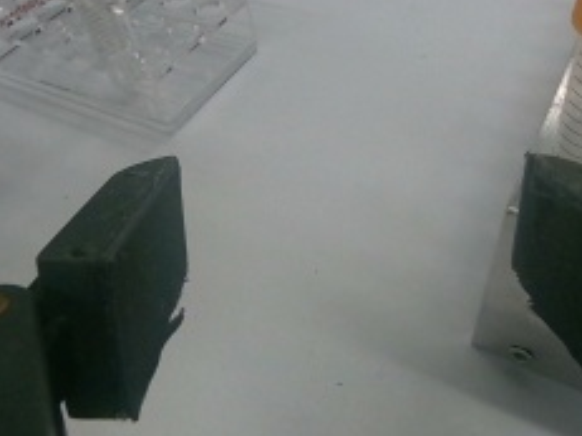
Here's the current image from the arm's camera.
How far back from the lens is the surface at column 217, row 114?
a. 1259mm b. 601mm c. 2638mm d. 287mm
d
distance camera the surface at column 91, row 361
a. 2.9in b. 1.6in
a
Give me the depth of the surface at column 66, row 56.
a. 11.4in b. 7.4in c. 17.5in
a
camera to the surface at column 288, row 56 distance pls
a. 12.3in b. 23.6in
a
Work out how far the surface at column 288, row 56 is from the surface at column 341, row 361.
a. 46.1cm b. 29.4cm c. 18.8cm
c
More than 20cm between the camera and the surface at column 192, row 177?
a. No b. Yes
b
